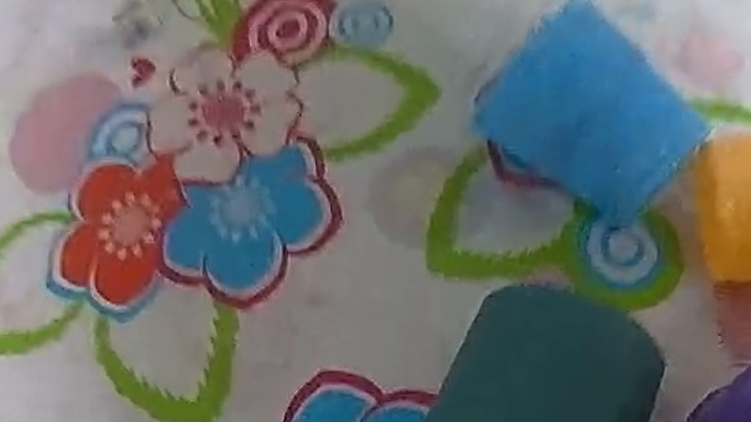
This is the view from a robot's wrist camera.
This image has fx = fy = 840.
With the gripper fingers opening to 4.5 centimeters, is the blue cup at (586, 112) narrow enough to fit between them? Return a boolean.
False
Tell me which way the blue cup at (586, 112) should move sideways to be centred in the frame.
left
